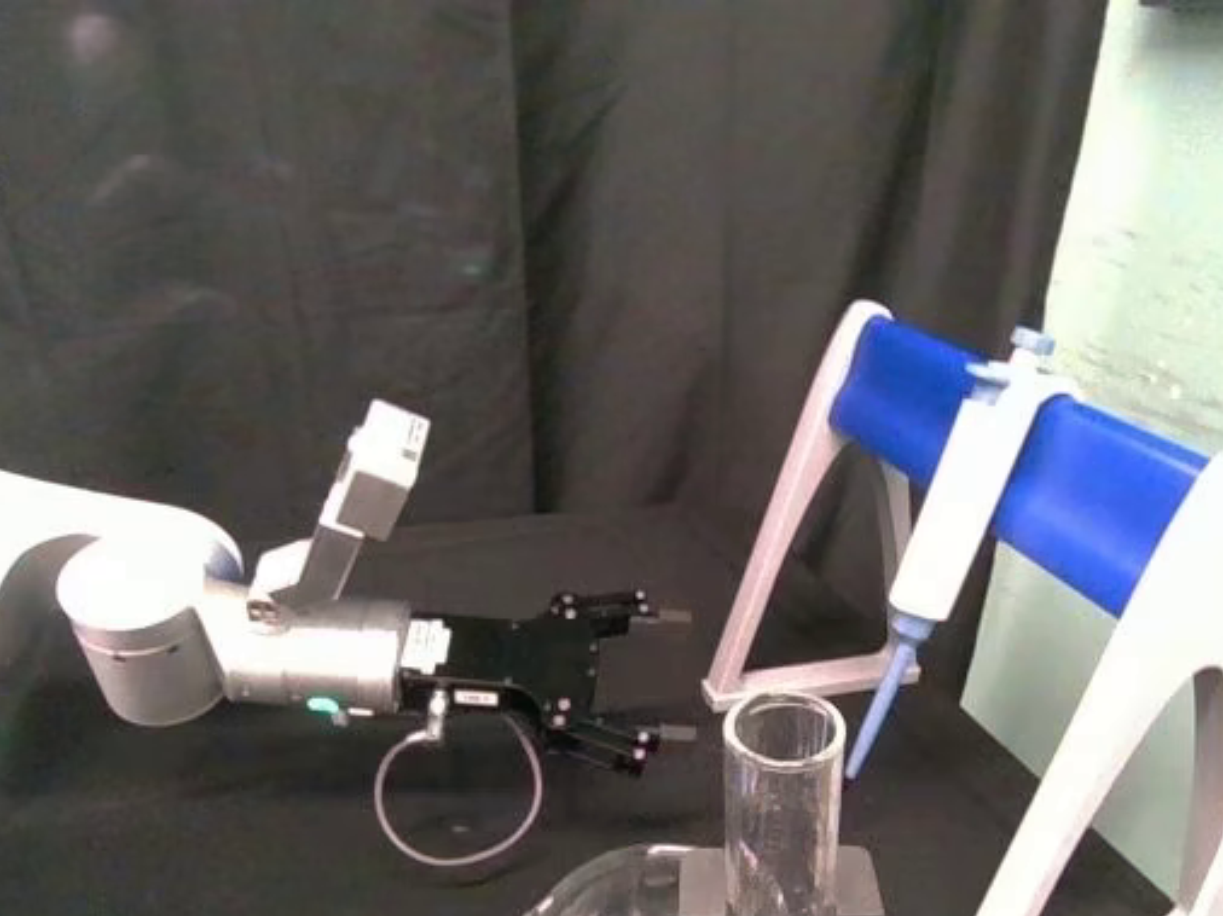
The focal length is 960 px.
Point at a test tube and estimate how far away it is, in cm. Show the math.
Location: (784, 738)
Edges: (728, 883), (832, 883)
Size in pixels = 832 - 728 = 104 px
Physical size ≈ 1.5 cm
Distance = focal length · physical size / size in pixels = 960 · 1.5 / 104 = 13.8 cm
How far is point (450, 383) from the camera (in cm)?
83.4
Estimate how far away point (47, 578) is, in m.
0.459
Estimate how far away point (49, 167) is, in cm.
67.7
